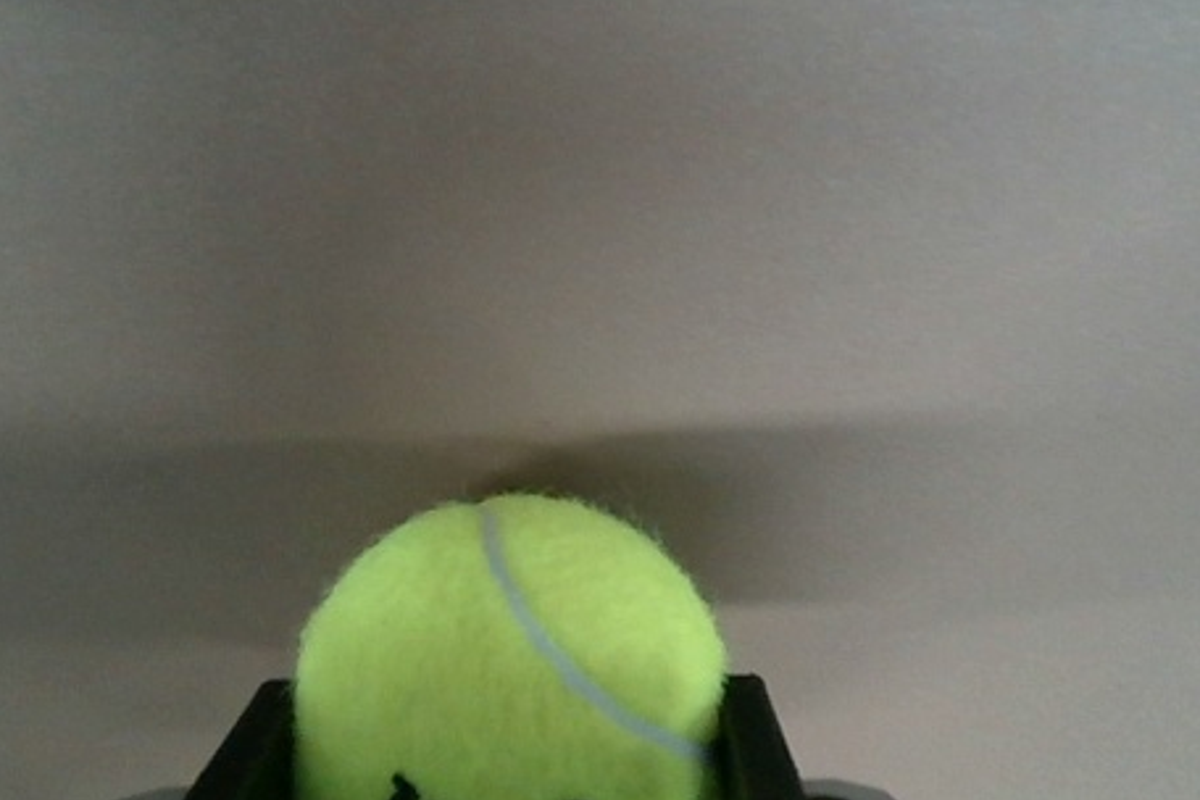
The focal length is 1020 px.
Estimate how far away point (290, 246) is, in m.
0.144
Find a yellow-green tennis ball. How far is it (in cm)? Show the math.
Location: (511, 669)
Edge pixels: (296, 736), (714, 736)
Size in the image = 714 - 296 = 418 px
True size ≈ 5.4 cm
Distance from the camera = focal length × true size / size in the image = 1020 × 5.4 / 418 = 13.2 cm
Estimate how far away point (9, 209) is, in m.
0.140
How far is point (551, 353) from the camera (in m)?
0.153
